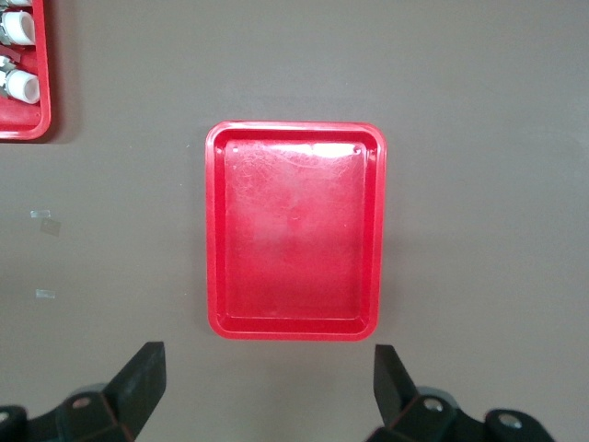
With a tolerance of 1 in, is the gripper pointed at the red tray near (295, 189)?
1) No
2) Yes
1) No
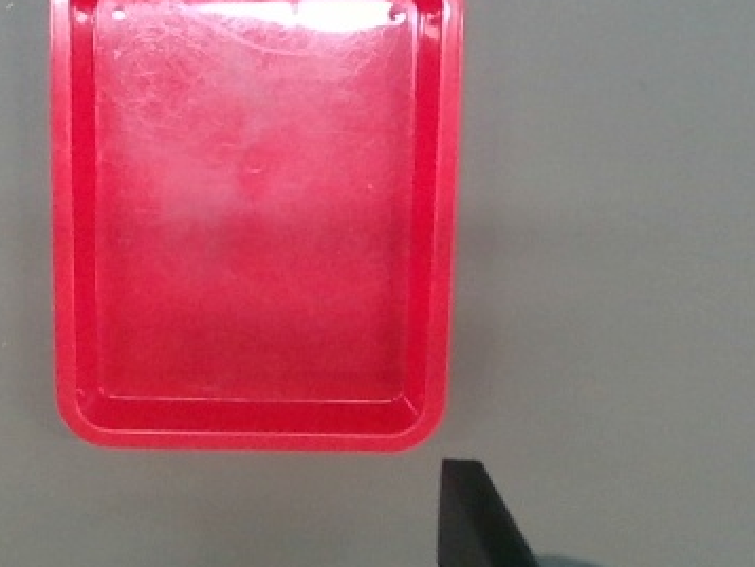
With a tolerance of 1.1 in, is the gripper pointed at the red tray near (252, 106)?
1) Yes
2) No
2) No
